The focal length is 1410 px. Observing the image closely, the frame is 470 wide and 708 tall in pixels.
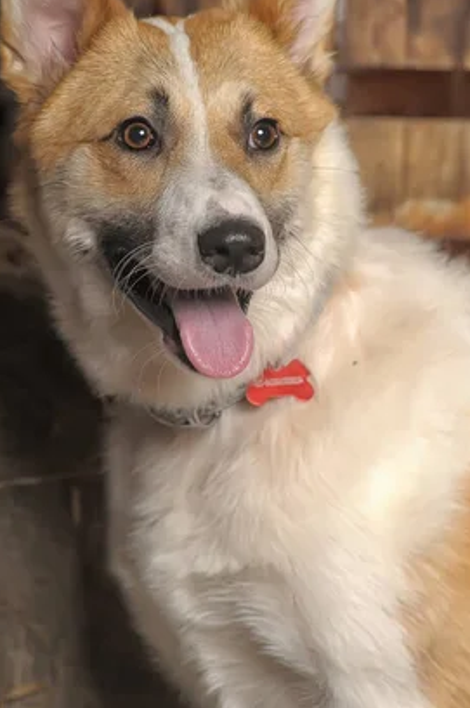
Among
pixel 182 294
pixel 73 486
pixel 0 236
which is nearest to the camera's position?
pixel 182 294

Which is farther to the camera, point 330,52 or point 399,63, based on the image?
point 399,63

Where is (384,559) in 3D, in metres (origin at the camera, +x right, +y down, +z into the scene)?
(0.18, 0.25, 1.73)

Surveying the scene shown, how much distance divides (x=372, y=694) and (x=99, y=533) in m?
0.75

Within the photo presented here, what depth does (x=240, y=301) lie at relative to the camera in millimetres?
1781

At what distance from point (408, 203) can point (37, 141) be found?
0.82 meters

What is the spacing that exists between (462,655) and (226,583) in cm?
31

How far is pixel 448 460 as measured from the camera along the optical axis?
1.78 meters

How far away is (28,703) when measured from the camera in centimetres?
231

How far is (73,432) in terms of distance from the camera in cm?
236

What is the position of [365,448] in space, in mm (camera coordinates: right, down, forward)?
(165, 120, 1793)

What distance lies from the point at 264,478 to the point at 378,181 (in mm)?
806

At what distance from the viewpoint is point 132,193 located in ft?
5.89

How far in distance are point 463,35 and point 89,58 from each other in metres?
0.83

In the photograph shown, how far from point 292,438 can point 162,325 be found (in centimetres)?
22

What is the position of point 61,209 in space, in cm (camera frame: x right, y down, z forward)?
(-23, -19, 185)

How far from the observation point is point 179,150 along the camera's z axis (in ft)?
5.82

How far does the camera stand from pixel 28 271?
101 inches

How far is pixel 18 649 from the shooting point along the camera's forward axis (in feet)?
7.59

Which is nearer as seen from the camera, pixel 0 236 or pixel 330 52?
pixel 330 52

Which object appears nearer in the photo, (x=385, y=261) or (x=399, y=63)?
(x=385, y=261)

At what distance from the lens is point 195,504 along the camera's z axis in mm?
1870

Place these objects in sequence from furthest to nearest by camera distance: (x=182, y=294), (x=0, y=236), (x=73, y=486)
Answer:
1. (x=0, y=236)
2. (x=73, y=486)
3. (x=182, y=294)
